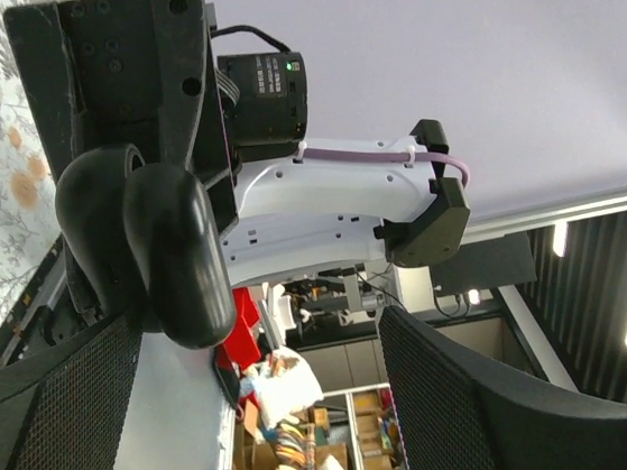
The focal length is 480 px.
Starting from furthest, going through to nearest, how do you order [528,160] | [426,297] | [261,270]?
[426,297], [528,160], [261,270]

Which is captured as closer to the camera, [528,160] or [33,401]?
[33,401]

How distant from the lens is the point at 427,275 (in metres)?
1.112

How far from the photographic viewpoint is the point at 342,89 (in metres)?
0.756

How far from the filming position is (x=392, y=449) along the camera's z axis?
3.890 m

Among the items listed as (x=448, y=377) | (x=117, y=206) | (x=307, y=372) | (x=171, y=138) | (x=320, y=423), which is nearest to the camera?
(x=448, y=377)

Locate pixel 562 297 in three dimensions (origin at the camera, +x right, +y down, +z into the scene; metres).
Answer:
(2.093, 0.536, 4.247)

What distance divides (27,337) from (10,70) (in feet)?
0.934

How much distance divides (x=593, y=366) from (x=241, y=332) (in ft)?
12.733

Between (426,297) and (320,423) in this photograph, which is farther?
(320,423)

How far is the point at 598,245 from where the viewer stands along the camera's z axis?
374.8cm

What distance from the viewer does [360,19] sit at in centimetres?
69.8

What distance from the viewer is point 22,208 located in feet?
1.506

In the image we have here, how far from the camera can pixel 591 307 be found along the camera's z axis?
3918 millimetres

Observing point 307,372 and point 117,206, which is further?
point 307,372

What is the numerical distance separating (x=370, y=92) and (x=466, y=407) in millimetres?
720

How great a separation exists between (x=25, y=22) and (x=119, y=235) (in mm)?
113

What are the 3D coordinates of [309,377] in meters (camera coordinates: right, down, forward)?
(-0.039, 1.043, 3.507)

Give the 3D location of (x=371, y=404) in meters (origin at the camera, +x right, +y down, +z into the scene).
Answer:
(0.507, 1.497, 4.267)

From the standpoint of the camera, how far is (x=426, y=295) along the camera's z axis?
116.2cm

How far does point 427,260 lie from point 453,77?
39.8cm

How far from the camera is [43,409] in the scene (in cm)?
7.7

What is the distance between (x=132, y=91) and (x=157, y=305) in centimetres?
11.2
